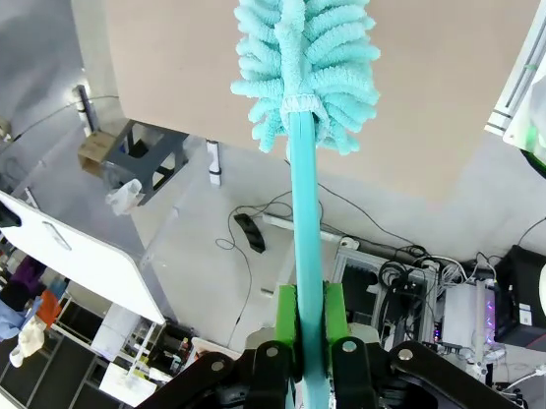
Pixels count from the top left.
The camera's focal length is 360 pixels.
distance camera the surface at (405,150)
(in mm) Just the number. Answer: 500
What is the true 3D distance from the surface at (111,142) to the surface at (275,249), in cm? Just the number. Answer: 128.5
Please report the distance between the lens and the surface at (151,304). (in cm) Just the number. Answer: 143.0
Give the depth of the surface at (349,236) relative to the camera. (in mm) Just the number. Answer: 2038
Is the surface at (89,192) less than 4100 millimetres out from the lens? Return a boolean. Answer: True
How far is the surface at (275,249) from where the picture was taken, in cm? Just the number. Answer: 238.4
